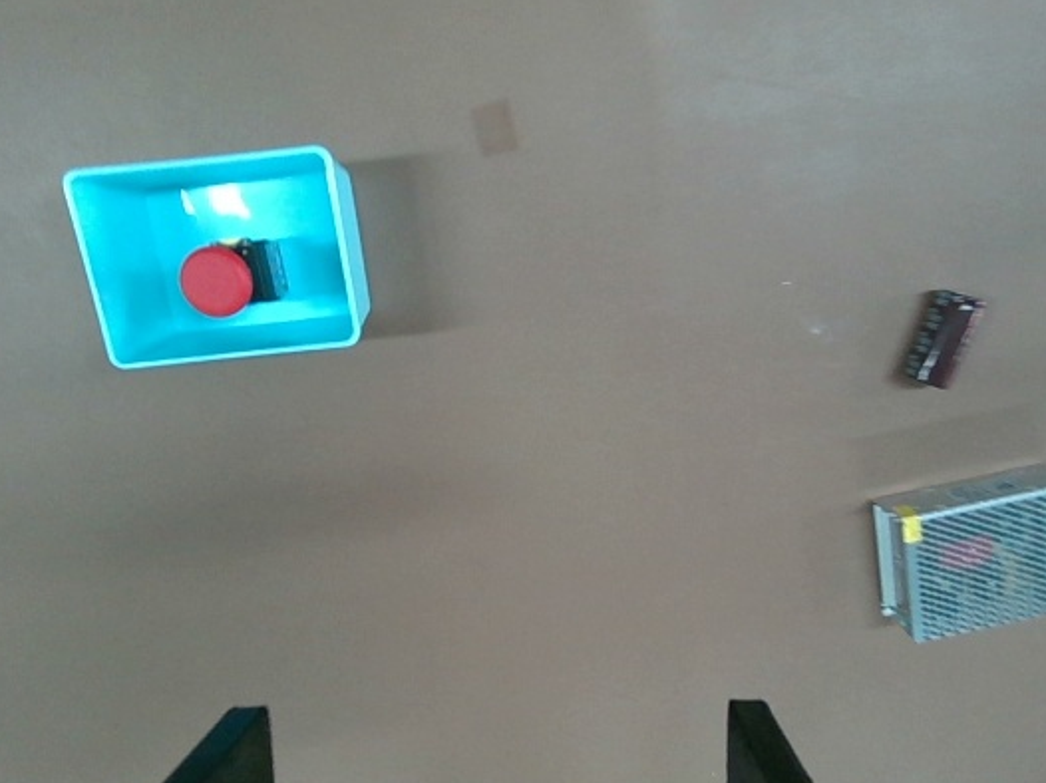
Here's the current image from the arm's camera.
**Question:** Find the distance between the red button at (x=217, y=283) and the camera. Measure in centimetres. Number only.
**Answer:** 41.7

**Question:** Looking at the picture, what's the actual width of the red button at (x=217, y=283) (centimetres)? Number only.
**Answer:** 3.7

